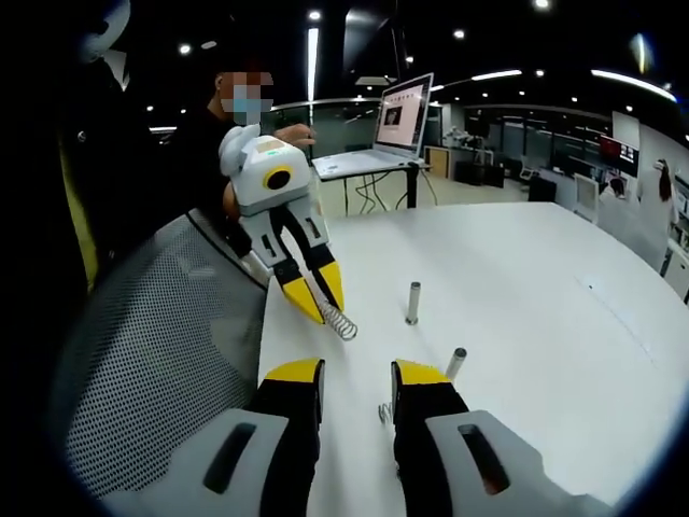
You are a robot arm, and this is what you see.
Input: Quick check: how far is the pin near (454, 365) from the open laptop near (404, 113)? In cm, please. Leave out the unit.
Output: 62.8
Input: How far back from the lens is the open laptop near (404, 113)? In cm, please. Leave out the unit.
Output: 53.3
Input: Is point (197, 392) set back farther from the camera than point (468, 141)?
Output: No.
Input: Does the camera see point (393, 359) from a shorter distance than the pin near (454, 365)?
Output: No.
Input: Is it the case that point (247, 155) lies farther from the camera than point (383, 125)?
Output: No.
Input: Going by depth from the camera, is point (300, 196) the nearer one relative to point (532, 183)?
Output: Yes.
